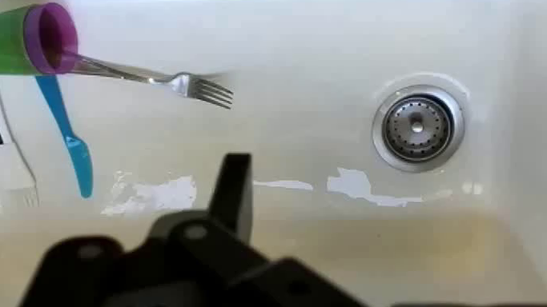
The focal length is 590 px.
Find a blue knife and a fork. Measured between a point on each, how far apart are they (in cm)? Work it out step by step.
Blue knife: at (73, 145), depth ≈ 70.5 cm
Fork: at (187, 84), depth ≈ 68.8 cm
Difference in the image plane ≈ 15.8 cm
Depth difference = 70.5 - 68.8 = 1.7 cm
Total distance = sqrt(difference in the image plane^2 + depth difference^2) = sqrt(15.8^2 + 1.7^2) = 15.9 cm
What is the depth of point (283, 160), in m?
0.725
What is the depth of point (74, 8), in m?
0.655
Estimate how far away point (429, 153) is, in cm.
72.8
